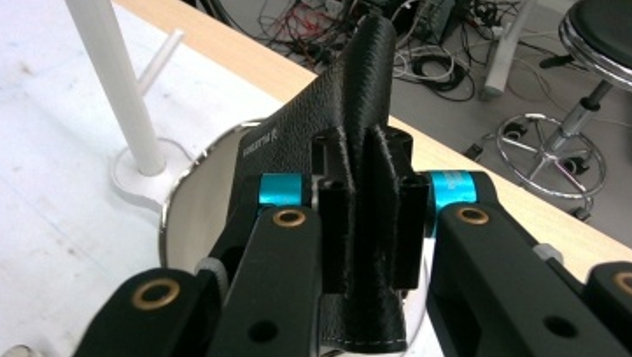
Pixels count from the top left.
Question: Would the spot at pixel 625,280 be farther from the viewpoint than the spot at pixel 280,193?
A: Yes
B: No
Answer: B

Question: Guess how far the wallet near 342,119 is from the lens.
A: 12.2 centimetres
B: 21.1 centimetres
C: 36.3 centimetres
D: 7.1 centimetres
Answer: A

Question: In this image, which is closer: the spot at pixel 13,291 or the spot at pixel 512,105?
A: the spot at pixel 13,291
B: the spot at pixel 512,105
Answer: A

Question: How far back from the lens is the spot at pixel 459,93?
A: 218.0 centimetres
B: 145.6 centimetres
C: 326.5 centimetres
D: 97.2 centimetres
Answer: B

